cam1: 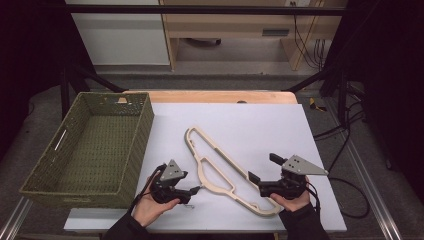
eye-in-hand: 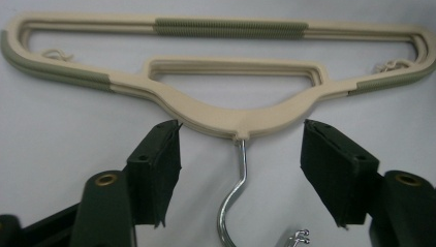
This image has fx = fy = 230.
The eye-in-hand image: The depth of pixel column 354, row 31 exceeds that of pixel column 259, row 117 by 5.9 cm.
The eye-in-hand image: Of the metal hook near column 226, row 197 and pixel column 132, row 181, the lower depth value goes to pixel column 132, row 181.
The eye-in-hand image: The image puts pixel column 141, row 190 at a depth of 7.0 cm.
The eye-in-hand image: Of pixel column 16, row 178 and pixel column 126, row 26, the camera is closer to pixel column 16, row 178.
